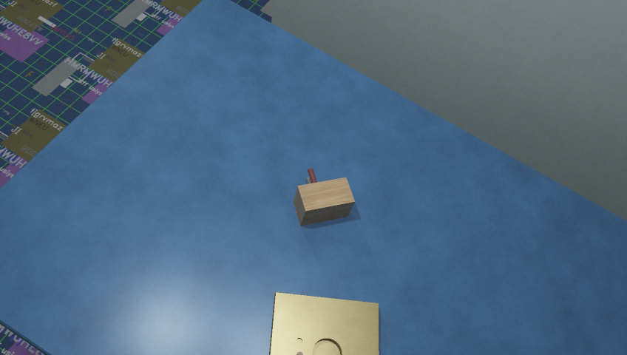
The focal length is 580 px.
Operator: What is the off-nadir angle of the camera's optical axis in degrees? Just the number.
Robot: 32
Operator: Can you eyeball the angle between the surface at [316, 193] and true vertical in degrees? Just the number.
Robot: 90
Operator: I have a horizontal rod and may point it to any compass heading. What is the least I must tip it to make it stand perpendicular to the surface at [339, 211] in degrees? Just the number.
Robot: 0
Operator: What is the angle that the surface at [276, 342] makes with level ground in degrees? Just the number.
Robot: 0
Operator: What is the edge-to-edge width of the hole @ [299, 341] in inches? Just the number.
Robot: 0.3
